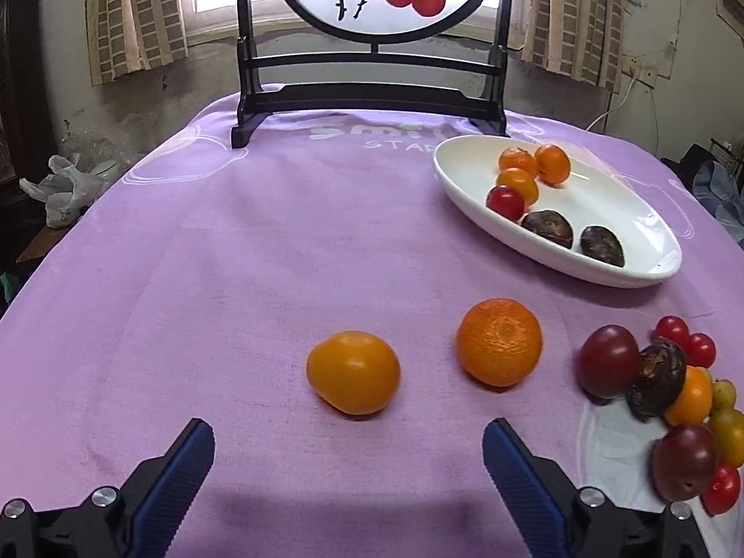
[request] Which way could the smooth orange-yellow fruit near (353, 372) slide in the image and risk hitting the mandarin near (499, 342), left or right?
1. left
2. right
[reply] 2.
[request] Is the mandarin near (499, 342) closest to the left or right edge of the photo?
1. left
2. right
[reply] 2.
